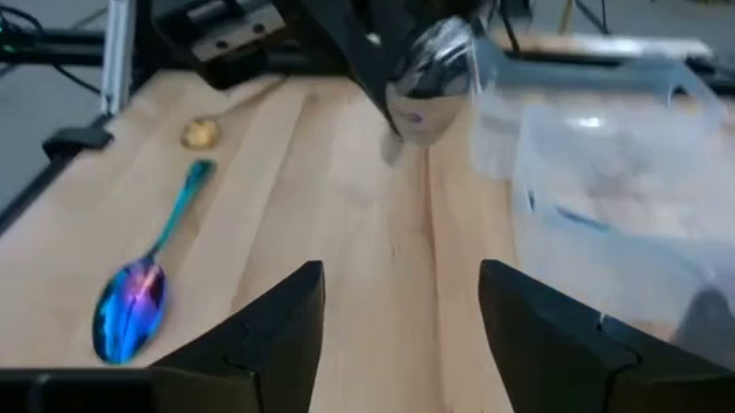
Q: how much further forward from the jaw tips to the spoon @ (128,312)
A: 0.135 meters
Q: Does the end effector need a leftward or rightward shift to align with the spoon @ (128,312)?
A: left
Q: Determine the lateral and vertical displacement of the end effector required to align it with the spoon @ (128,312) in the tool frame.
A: left 0.159 meters, then down 0.107 meters
